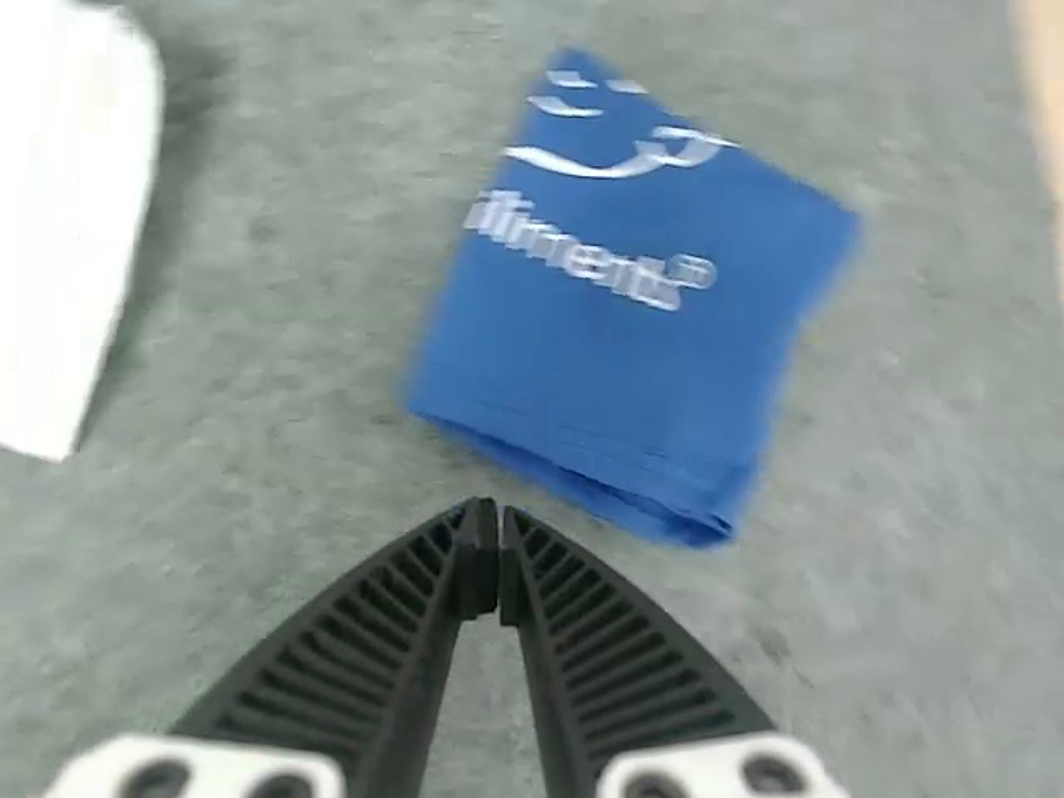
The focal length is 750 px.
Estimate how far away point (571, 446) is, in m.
0.27
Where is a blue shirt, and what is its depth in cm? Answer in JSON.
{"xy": [630, 301], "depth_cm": 28.1}
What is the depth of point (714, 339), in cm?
28.8
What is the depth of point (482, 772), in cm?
27.3
